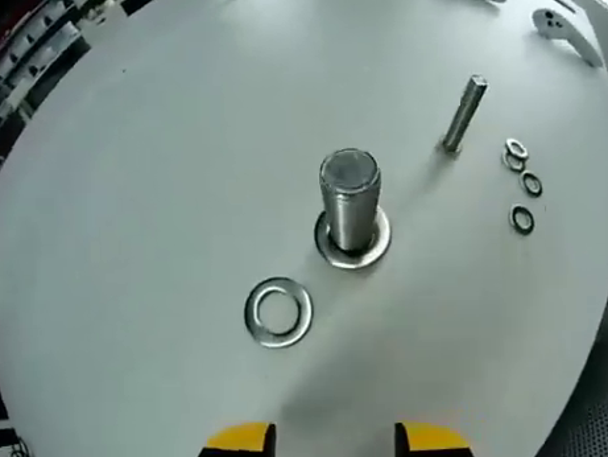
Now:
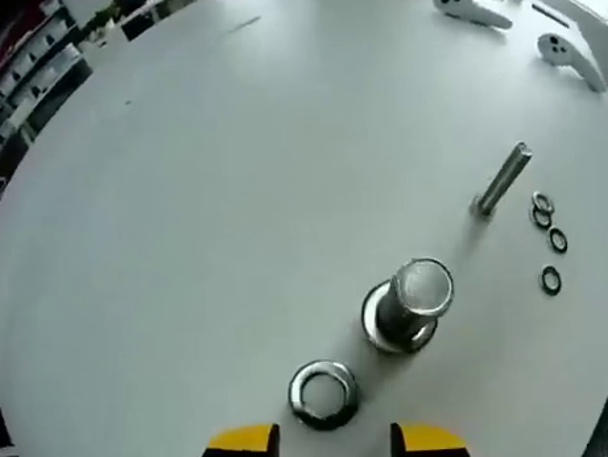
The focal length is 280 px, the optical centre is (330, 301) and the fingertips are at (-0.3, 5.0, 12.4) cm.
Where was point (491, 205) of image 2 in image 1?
[455, 142]
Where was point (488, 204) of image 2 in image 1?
[453, 141]
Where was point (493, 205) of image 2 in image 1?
[458, 142]
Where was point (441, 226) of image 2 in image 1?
[407, 166]
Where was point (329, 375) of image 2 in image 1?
[286, 295]
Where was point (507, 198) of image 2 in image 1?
[476, 142]
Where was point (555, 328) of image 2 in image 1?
[526, 268]
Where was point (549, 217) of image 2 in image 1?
[523, 162]
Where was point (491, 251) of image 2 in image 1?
[456, 187]
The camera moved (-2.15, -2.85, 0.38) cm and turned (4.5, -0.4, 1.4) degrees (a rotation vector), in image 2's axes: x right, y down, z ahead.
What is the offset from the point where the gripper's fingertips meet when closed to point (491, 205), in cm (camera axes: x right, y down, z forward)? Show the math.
Match in image 1: (455, 142)
Lens distortion: too large to triangulate
Estimated depth ≈ 13.9 cm
Right of the camera ≈ 9.5 cm
Down from the camera ≈ -5.6 cm
Offset = (right, down, depth) - fingertips = (9.5, -5.6, 13.9) - (-0.3, 5.0, 12.4) = (9.8, -10.6, 1.5) cm
Between the fingers? no
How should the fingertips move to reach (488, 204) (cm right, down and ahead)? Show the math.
Match in image 1: (453, 141)
Lens distortion: too large to triangulate
Estimated depth ≈ 13.9 cm
Right of the camera ≈ 9.3 cm
Down from the camera ≈ -5.7 cm
Offset = (right, down, depth) - fingertips = (9.3, -5.7, 13.9) - (-0.3, 5.0, 12.4) = (9.6, -10.7, 1.5) cm
Between the fingers? no
